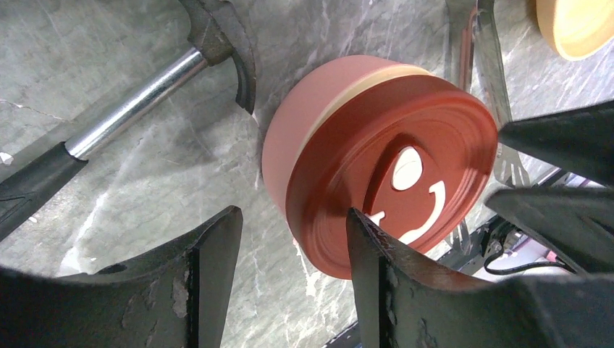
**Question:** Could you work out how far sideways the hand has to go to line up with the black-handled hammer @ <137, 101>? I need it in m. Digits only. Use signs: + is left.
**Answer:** 0.063

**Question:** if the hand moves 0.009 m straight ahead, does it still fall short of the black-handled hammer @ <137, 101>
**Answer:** yes

